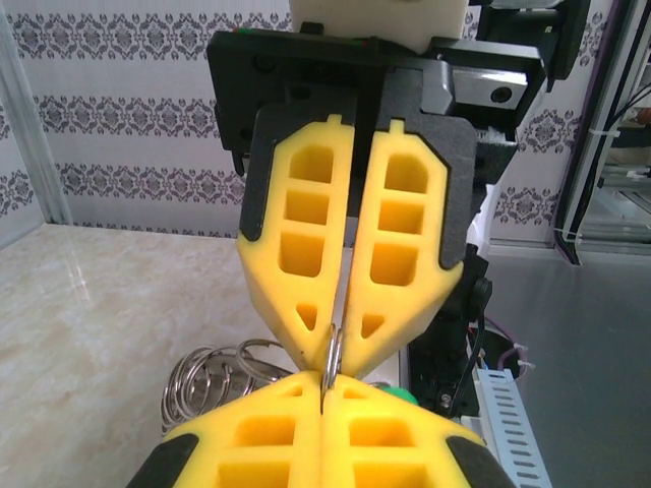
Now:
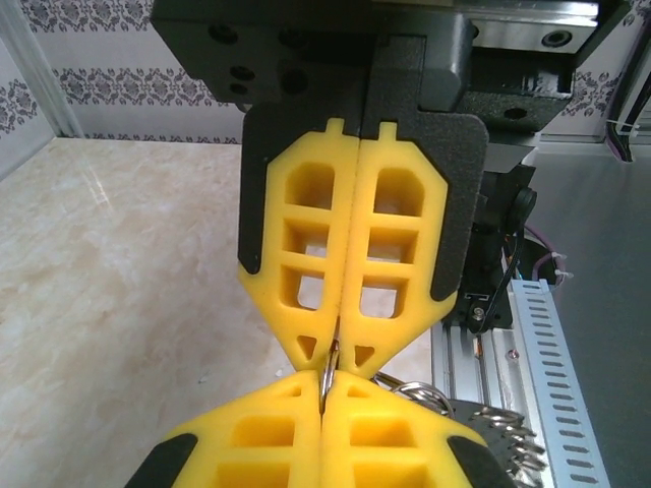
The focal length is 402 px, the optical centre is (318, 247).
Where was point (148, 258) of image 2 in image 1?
[120, 339]
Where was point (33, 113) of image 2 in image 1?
[28, 200]
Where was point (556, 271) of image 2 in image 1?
[519, 362]
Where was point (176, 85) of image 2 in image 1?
[168, 183]
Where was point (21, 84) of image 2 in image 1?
[23, 175]
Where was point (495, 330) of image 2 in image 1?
[463, 418]
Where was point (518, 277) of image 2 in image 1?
[483, 366]
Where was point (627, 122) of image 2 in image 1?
[571, 231]
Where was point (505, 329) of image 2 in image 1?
[472, 417]
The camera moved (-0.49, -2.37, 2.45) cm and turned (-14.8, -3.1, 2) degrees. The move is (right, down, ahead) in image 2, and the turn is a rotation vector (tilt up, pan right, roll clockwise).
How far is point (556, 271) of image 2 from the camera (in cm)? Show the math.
Same point in image 1: (519, 362)
Lens distortion: small
Corrected for the turn = (519, 362) rotated by (14.8, 3.1, -2) degrees = (541, 250)
Disparity in y = 250 - 271 = -21 px
Pixels from centre = 250 - 247 = 3 px
Depth = (focal length × move down - pixels from centre × move ahead) / disparity = (402 × (-2.37) - 3 × 2.45) / (-21) = (-952.74 - 7.35) / (-21) = -960.09 / (-21) = 45.7 cm
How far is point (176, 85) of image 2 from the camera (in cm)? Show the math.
Same point in image 1: (168, 183)
Lens distortion: small
Corrected for the turn = (168, 183) rotated by (14.8, 3.1, -2) degrees = (178, 77)
Disparity in y = 77 - 85 = -8 px, too small to triangulate
Depth by eye ≈ 73.5 cm
